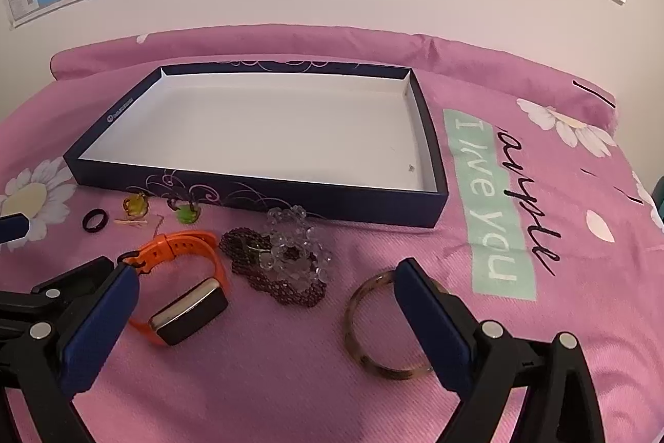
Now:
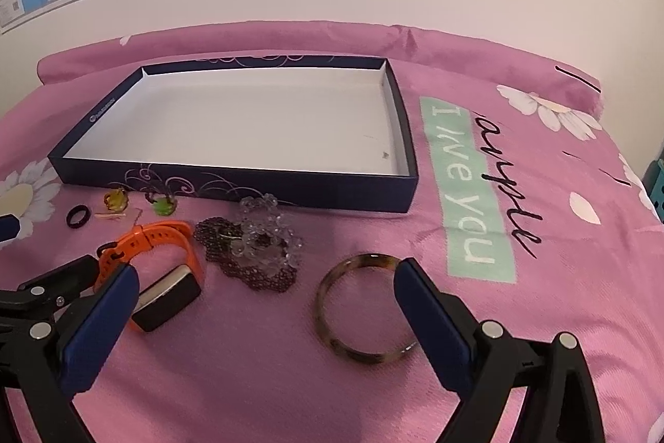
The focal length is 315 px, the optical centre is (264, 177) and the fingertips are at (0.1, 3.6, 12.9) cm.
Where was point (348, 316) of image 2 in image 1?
[378, 333]
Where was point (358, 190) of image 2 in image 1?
[386, 204]
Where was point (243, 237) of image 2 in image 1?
[272, 250]
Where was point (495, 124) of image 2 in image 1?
[516, 139]
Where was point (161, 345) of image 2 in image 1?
[186, 360]
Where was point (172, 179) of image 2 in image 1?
[196, 187]
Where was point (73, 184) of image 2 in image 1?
[89, 186]
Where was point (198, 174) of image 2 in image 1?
[224, 183]
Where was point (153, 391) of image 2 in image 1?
[178, 408]
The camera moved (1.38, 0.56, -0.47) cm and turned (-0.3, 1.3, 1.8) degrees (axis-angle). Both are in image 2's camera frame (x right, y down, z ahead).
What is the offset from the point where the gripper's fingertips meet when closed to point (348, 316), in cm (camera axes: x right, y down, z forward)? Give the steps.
Same point in image 1: (378, 333)
Lens distortion: too large to triangulate
Depth ~ 14.4 cm
Right of the camera ~ 4.2 cm
Down from the camera ~ 7.0 cm
From the fingertips = (right, down, depth) - fingertips = (4.2, 7.0, 14.4) - (0.1, 3.6, 12.9) = (4.1, 3.4, 1.5) cm
Between the fingers? no
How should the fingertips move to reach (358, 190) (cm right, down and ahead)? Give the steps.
Same point in image 1: (386, 204)
Lens distortion: too large to triangulate
Depth ~ 17.6 cm
Right of the camera ~ 5.4 cm
Down from the camera ~ 0.7 cm
From the fingertips = (right, down, depth) - fingertips = (5.4, 0.7, 17.6) - (0.1, 3.6, 12.9) = (5.3, -2.9, 4.7) cm
Between the fingers? no
